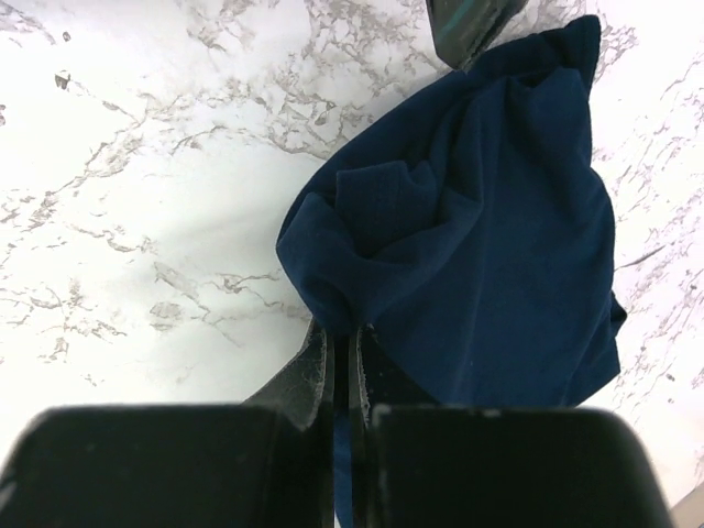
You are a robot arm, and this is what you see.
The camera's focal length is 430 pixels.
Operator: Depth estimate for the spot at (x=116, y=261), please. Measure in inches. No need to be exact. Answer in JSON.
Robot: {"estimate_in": 7}
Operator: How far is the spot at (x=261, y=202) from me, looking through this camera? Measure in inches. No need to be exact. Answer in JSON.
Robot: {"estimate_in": 7}
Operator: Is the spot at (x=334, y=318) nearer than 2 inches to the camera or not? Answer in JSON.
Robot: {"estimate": false}
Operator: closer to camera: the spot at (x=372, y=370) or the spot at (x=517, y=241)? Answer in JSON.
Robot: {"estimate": "spot at (x=372, y=370)"}
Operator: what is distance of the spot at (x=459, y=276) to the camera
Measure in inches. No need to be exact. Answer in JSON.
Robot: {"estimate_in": 7}
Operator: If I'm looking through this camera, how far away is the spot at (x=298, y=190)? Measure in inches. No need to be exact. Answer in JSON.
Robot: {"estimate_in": 8}
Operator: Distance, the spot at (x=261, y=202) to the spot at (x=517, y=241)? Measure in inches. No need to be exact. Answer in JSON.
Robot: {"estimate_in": 5}
